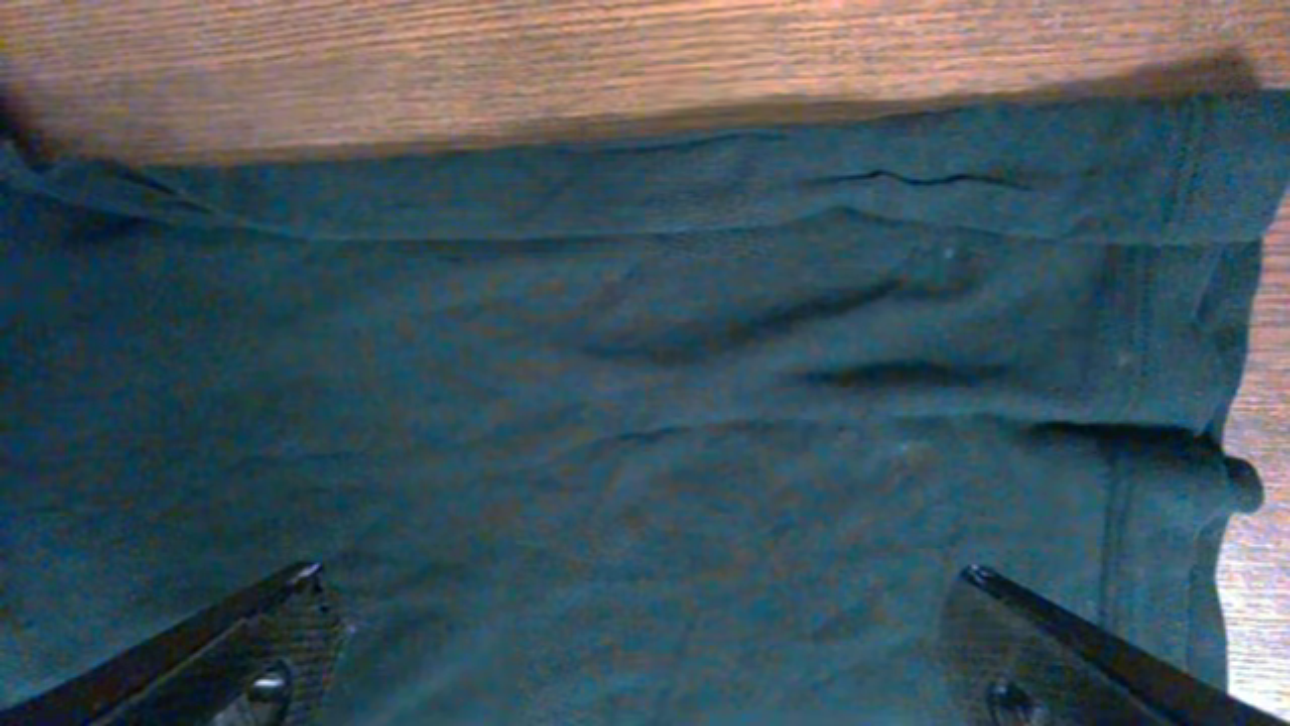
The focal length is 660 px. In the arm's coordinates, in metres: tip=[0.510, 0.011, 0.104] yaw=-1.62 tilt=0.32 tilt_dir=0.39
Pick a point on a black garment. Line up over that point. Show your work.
Black garment: at (641, 392)
Where the gripper would land: (690, 425)
Gap right in the picture ≈ -0.015 m
Gap up in the picture ≈ 0.009 m
Picture right, in the arm's axes = (cos(yaw), sin(yaw)) = (cos(-1.62), sin(-1.62)) = (-0.049, -0.999)
Picture up, in the arm's axes = (-sin(yaw), cos(yaw)) = (0.999, -0.049)
Move = gap right × picture right + gap up × picture up = -0.015 × (-0.049, -0.999) + 0.009 × (0.999, -0.049) = (0.010, 0.015) m
Goal = tip + move = (0.510, 0.011) + (0.010, 0.015) = (0.520, 0.026) m
Distance to move = √(0.010² + 0.015²) = 0.018 m
Lined up already (within 0.02 m)? 0.018 < 0.02, so yes
